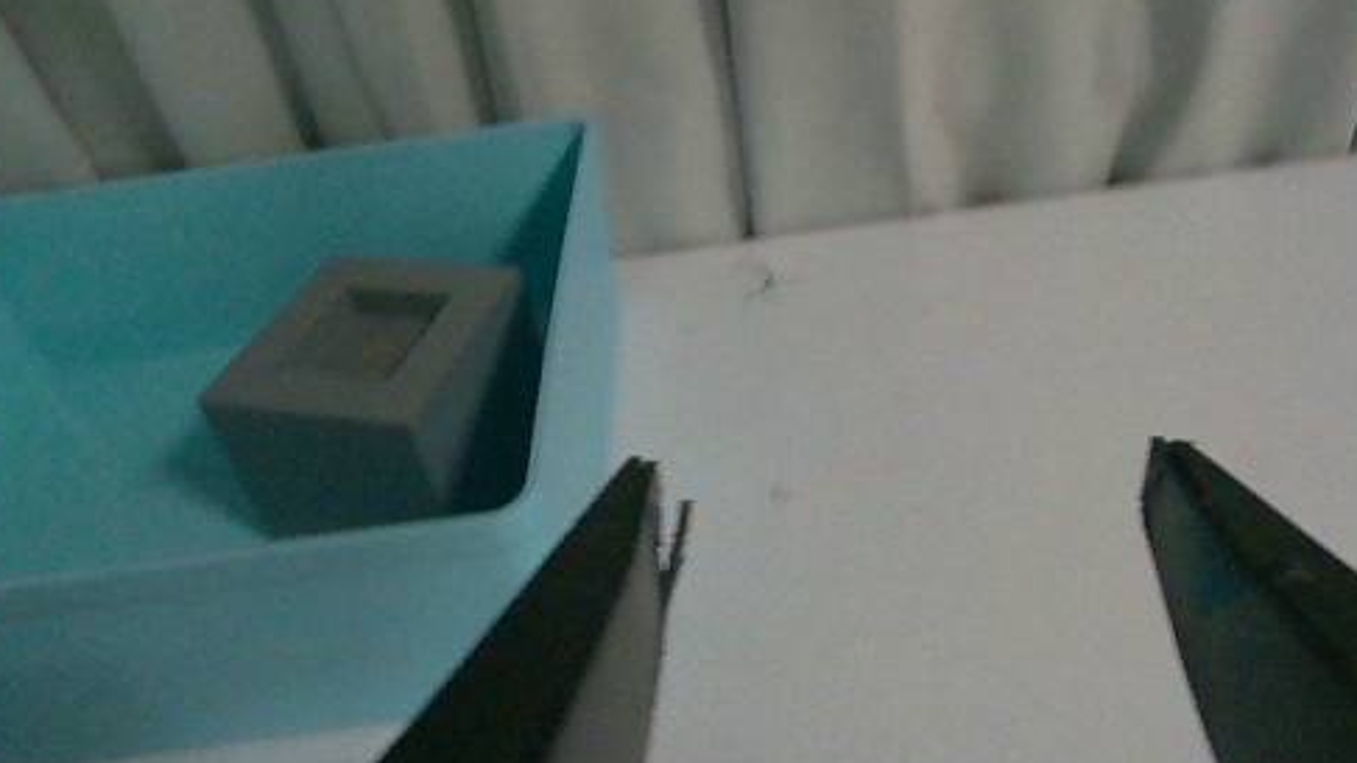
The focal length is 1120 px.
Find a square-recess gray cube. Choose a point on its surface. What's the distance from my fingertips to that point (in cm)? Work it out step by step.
Where the fingertips would meet: pixel (853, 476), depth ≈ 10.0 cm
Square-recess gray cube: pixel (347, 409), depth ≈ 39.4 cm
Forward = object depth - fingertip depth = 39.4 - 10.0 = 29.4 cm
Right of the fingertips ≈ -15.6 cm
Down from the fingertips ≈ 4.3 cm
Total distance = sqrt(forward^2 + right^2 + down^2) = sqrt(29.4^2 + (-15.6)^2 + 4.3^2) = 33.6 cm
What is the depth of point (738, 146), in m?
0.57
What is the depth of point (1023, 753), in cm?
35.3
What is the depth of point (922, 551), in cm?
42.3
